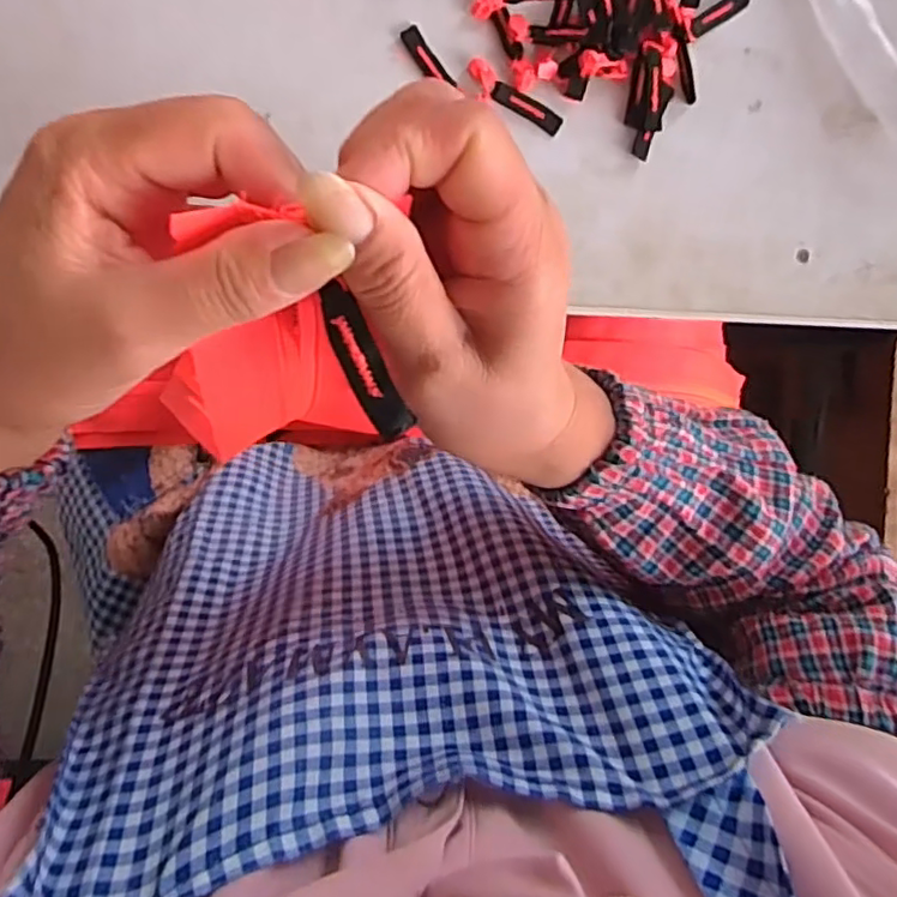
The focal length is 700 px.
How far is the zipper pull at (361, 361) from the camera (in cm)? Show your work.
Opposite edges: (323, 286), (400, 437)
True size ≈ 4.7 cm
Apparent size = sqrt((400 - 323)^2 + (437 - 286)^2) = 169 px
Depth = focal length * true size / apparent size = 700 * 4.7 / 169 = 19.5 cm
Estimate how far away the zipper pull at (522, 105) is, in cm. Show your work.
Opposite edges: (493, 87), (560, 128)
True size ≈ 4.9 cm
Apparent size = sqrt((560 - 493)^2 + (128 - 87)^2) = 79 px
Depth = focal length * true size / apparent size = 700 * 4.9 / 79 = 43.4 cm
